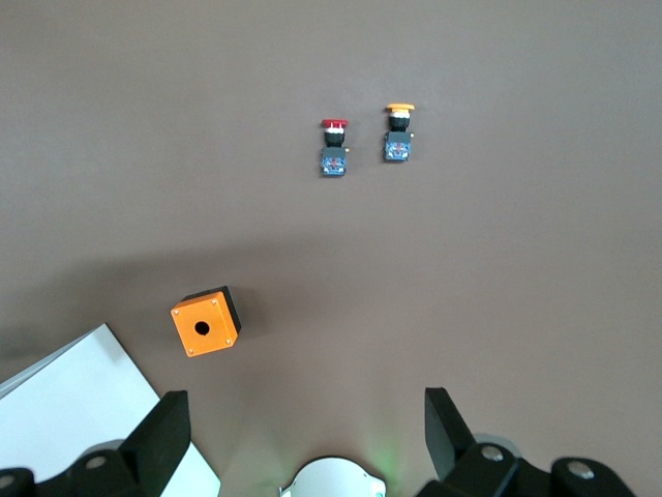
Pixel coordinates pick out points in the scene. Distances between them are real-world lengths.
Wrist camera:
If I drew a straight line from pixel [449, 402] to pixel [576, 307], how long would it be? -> Close to 62.2 centimetres.
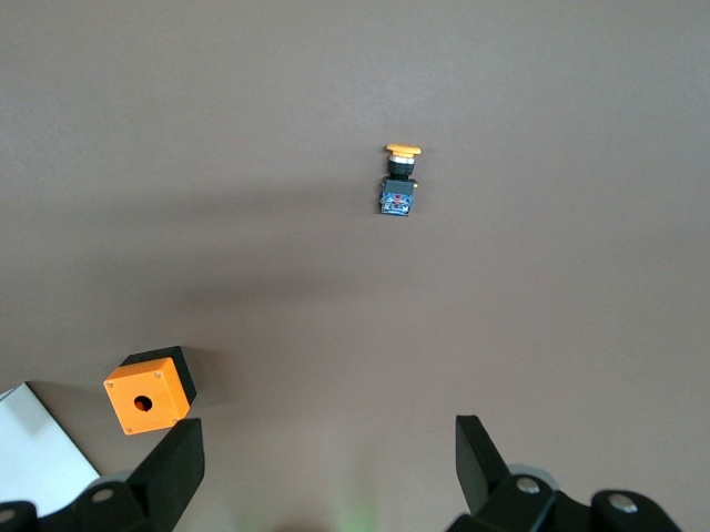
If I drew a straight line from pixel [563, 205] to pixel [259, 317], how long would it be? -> Close to 40.1 centimetres.
